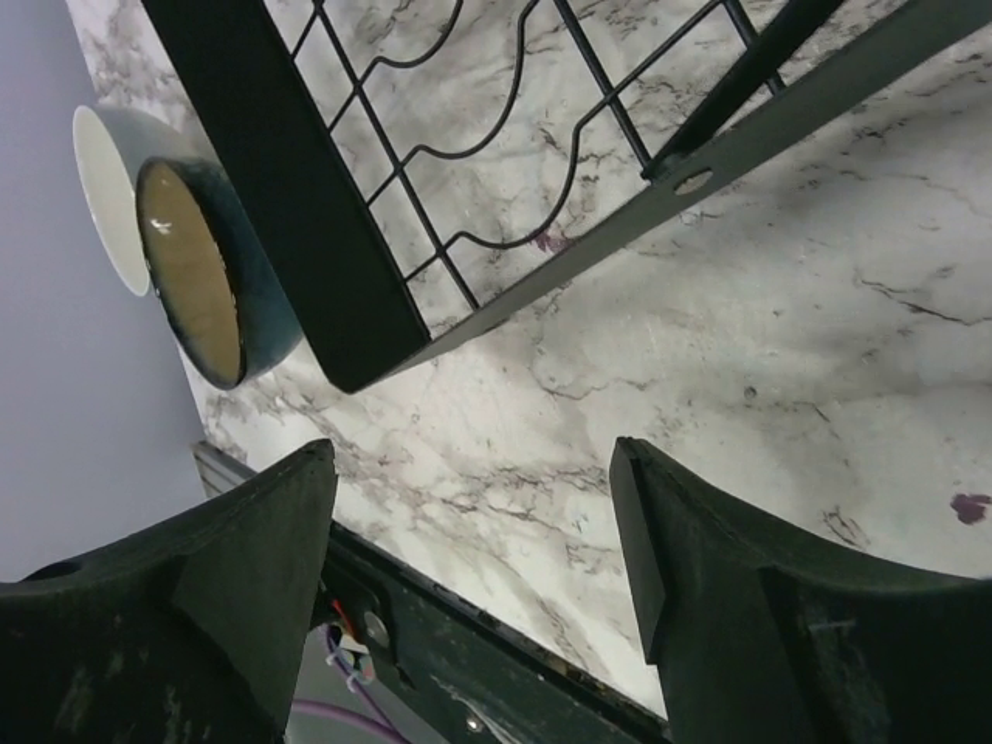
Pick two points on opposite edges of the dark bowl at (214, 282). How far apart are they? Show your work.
Actual span: about 11.8 cm
Opposite edges: (154, 159), (259, 374)
Span in pixels = sqrt((259 - 154)^2 + (374 - 159)^2) = 239 px
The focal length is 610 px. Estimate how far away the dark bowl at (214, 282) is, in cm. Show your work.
Depth = focal length * actual span / span in pixels = 610 * 11.8 / 239 = 30.1 cm
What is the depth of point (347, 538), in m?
0.458
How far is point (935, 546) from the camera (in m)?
0.161
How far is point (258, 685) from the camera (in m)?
0.101
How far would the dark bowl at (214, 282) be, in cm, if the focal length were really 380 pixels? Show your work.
Depth = focal length * actual span / span in pixels = 380 * 11.8 / 239 = 18.8 cm
